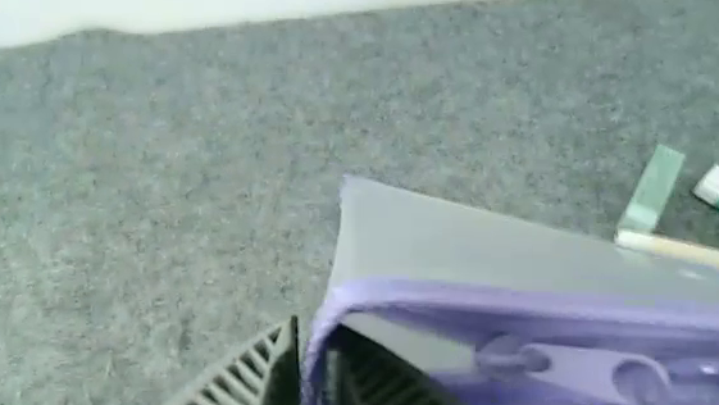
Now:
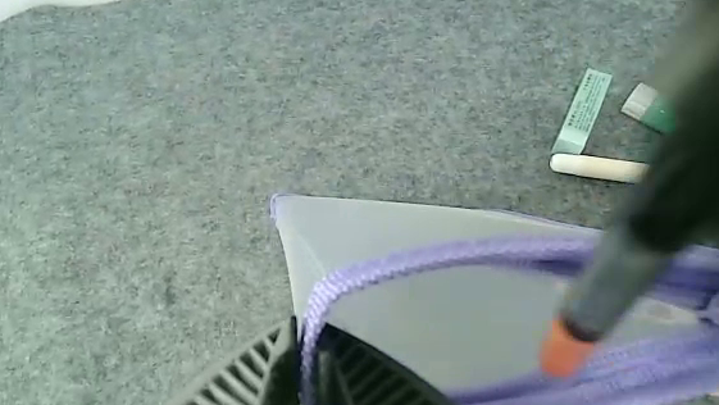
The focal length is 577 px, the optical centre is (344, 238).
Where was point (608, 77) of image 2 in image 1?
[680, 156]
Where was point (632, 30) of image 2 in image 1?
[704, 111]
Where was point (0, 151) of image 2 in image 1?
[27, 168]
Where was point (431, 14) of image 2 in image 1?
[491, 75]
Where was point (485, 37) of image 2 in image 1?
[546, 103]
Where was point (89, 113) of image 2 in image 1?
[125, 138]
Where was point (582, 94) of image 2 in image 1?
[652, 170]
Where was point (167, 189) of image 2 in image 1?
[196, 224]
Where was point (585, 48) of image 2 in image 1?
[653, 124]
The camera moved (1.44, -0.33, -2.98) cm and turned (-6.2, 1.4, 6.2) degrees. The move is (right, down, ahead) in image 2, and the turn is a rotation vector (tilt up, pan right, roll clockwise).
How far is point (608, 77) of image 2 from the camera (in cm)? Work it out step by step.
Same point in image 1: (680, 156)
Lens distortion: small
Corrected for the turn = (680, 156) rotated by (6.2, -1.4, -6.2) degrees = (655, 57)
Disparity in x = 655 - 608 = 47 px
Pixels from centre = 655 - 344 = 311 px
Depth = (focal length * move right - pixels from centre * move ahead) / disparity = (577 * 1.44 - 311 * (-2.98)) / 47 = (830.88 - (-926.78)) / 47 = 1757.66 / 47 = 37.4 cm
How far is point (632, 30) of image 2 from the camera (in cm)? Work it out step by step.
Same point in image 1: (704, 111)
Lens distortion: small
Corrected for the turn = (704, 111) rotated by (6.2, -1.4, -6.2) degrees = (677, 7)
Disparity in x = 677 - 632 = 45 px
Pixels from centre = 677 - 344 = 333 px
Depth = (focal length * move right - pixels from centre * move ahead) / disparity = (577 * 1.44 - 333 * (-2.98)) / 45 = (830.88 - (-992.34)) / 45 = 1823.22 / 45 = 40.5 cm
